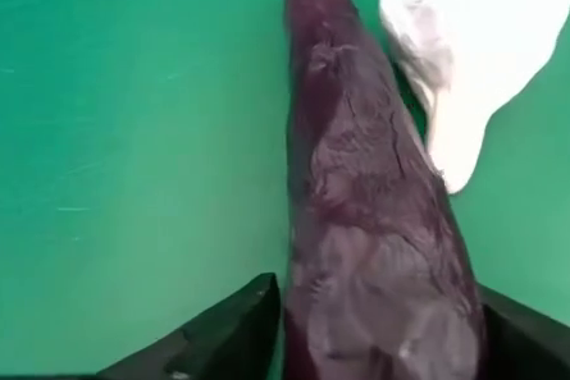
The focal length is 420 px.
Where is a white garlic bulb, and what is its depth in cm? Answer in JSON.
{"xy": [475, 68], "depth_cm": 11.6}
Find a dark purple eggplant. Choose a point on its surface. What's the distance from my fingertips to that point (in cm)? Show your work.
Where the fingertips would meet: at (363, 297), depth ≈ 11.0 cm
Dark purple eggplant: at (373, 248), depth ≈ 7.8 cm
Ahead = object depth - fingertip depth = 7.8 - 11.0 = -3.2 cm
Right of the fingertips ≈ -0.1 cm
Down from the fingertips ≈ -1.5 cm
Straight-line distance = sqrt(ahead^2 + right^2 + down^2) = sqrt((-3.2)^2 + (-0.1)^2 + (-1.5)^2) = 3.5 cm
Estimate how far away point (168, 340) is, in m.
0.072
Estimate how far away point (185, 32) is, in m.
0.150
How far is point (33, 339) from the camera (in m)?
0.109
